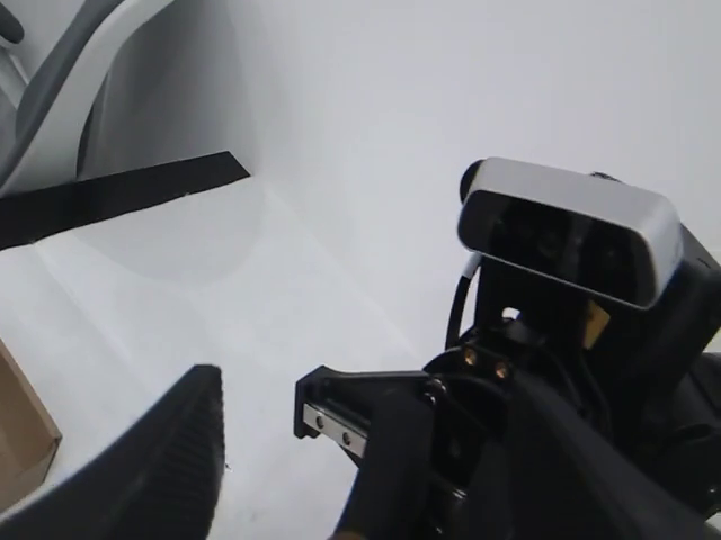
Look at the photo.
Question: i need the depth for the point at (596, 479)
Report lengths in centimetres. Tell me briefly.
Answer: It's about 8.3 cm away.

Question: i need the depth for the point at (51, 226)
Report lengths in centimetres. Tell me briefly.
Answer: It's about 54.6 cm away.

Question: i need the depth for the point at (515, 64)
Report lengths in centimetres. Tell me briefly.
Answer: It's about 50.5 cm away.

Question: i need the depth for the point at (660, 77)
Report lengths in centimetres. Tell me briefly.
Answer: It's about 44.6 cm away.

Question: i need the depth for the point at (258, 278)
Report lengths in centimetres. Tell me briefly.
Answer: It's about 63.3 cm away.

